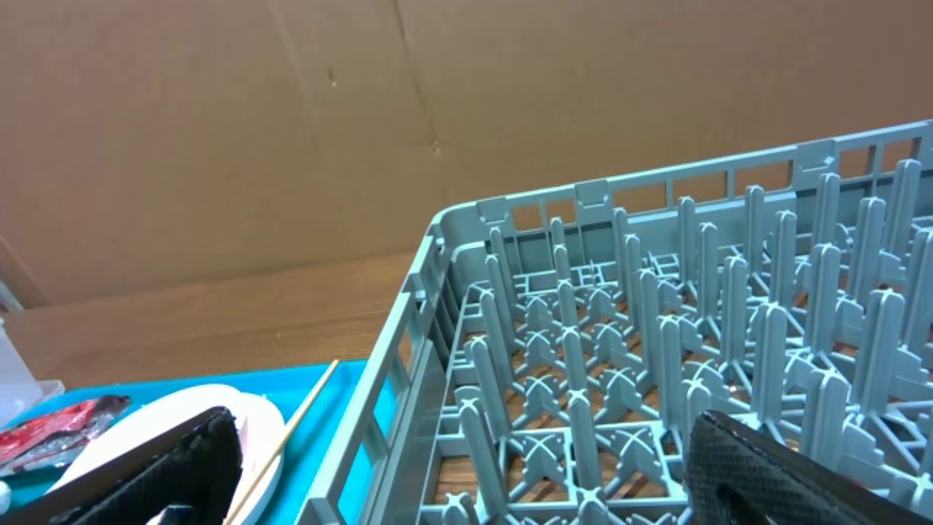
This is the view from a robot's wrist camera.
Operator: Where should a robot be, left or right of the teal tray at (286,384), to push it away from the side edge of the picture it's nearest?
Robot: Left.
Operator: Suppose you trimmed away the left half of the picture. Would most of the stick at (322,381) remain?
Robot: No.
